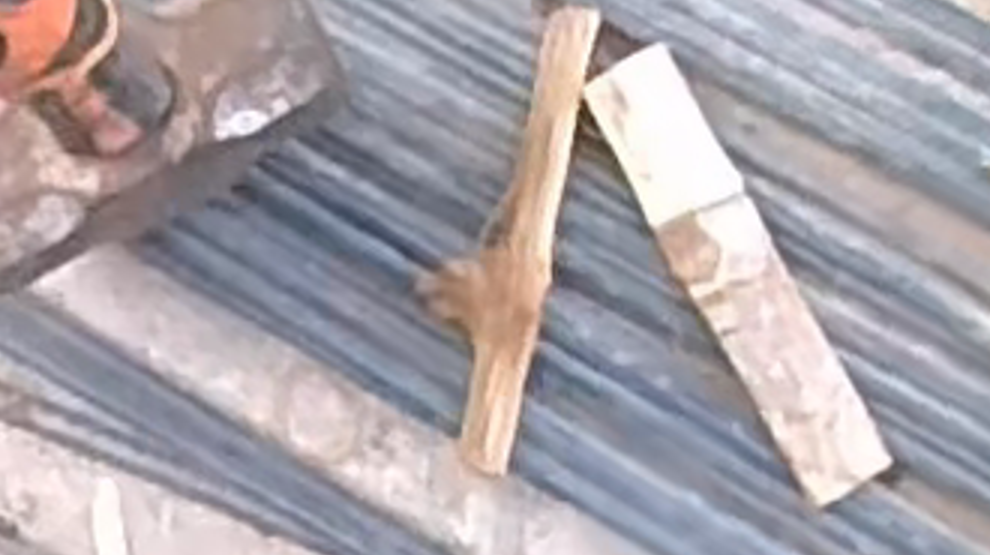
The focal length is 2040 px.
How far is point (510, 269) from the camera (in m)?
0.551
